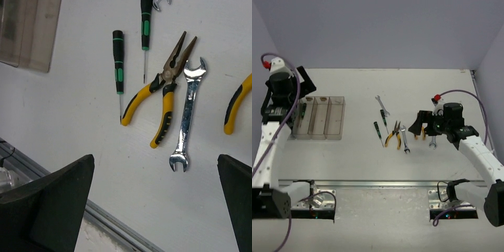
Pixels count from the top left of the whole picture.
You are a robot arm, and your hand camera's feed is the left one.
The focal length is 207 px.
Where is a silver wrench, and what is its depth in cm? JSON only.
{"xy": [189, 118], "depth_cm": 27.9}
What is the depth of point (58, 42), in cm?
40.9
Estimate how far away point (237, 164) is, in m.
0.117
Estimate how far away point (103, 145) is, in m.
0.362
